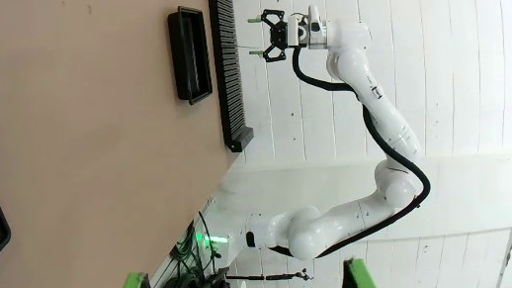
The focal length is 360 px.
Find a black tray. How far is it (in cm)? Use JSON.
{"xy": [187, 33], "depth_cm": 67.8}
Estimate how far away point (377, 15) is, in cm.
188.8
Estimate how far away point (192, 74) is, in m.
0.675
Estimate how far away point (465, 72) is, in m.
1.856
